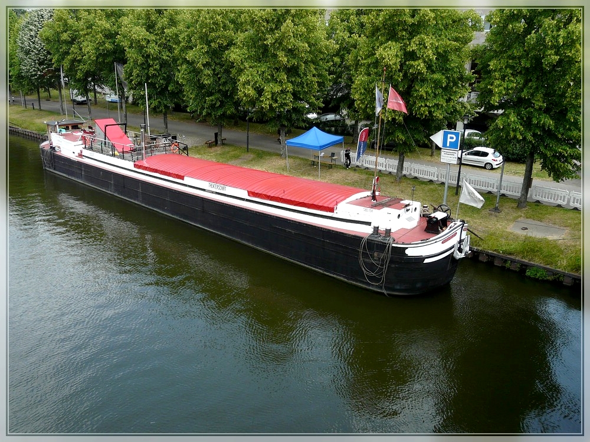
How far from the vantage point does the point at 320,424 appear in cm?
1485

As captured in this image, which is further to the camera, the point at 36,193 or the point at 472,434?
the point at 36,193

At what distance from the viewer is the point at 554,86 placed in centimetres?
2480

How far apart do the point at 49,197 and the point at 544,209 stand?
3217 centimetres

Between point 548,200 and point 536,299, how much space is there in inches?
363

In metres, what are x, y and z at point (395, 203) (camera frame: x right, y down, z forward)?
(4.82, -0.83, 23.89)

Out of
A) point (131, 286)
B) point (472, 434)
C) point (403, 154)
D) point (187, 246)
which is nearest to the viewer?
point (472, 434)

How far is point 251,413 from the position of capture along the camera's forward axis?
15.1 metres

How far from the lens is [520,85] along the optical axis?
1011 inches

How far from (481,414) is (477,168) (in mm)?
24687

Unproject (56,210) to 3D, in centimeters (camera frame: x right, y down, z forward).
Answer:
(-1544, -67, 3234)

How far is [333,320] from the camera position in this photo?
66.4 ft

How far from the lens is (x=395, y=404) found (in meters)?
15.8

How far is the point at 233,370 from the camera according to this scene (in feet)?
56.0

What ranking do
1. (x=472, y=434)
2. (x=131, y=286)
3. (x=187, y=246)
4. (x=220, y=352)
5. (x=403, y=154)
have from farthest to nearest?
1. (x=403, y=154)
2. (x=187, y=246)
3. (x=131, y=286)
4. (x=220, y=352)
5. (x=472, y=434)

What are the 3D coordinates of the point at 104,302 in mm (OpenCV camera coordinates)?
(-8011, 3416, 21000)

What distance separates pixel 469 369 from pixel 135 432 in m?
11.1

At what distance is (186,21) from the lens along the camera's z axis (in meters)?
42.7

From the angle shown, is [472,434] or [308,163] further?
[308,163]

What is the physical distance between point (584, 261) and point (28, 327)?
1869 cm

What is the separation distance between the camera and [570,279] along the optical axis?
22438mm

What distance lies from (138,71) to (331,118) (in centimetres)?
1866
